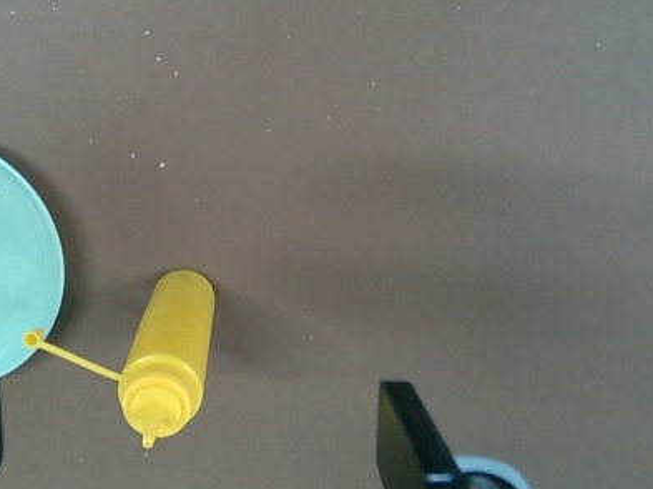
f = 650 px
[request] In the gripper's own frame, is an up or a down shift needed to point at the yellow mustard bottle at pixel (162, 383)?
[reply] Down
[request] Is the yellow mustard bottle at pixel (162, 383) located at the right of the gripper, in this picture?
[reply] No
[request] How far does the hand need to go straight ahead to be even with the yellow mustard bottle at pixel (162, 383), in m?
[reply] 0.178 meters
